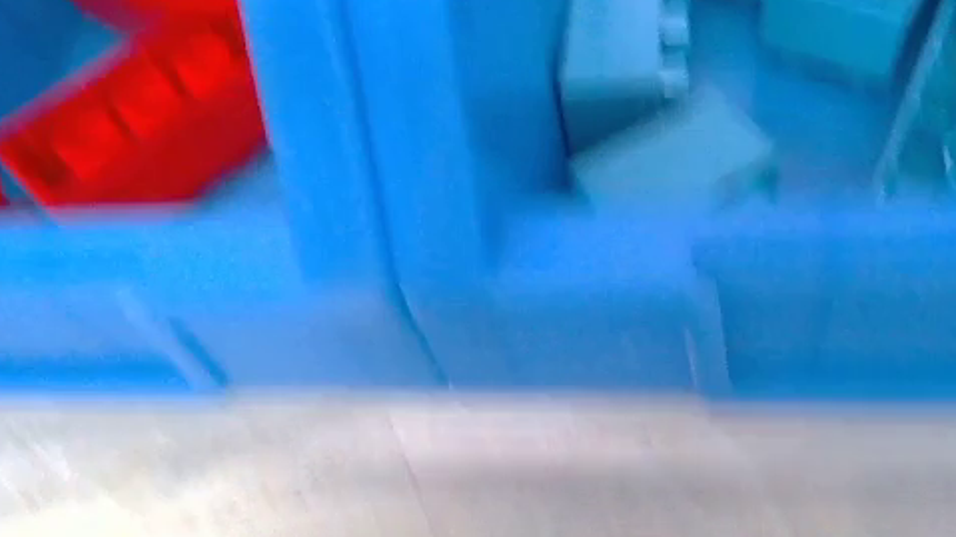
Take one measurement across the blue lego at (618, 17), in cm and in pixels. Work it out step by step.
Real size ≈ 2.4 cm
Edges: (567, 17), (687, 17)
Size in pixels = 687 − 567 = 120 px
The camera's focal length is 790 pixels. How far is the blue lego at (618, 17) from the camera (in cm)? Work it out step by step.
Depth = focal length × real size ÷ size in pixels = 790 × 2.4 ÷ 120 = 15.8 cm
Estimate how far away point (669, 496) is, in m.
0.14
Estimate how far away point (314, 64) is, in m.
0.09
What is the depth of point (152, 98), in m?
0.17
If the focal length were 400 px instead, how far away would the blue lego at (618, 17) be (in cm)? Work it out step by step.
Depth = focal length × real size ÷ size in pixels = 400 × 2.4 ÷ 120 = 8.0 cm
